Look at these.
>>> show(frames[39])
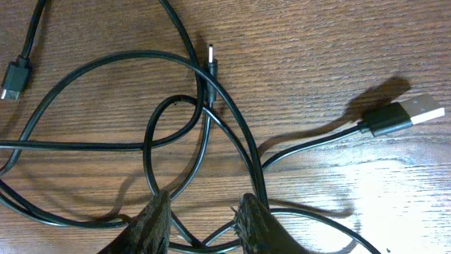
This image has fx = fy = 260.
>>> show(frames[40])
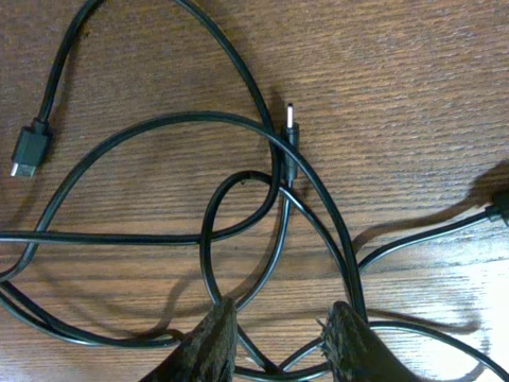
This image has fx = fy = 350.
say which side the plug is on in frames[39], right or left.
Left.
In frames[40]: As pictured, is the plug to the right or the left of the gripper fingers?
Left.
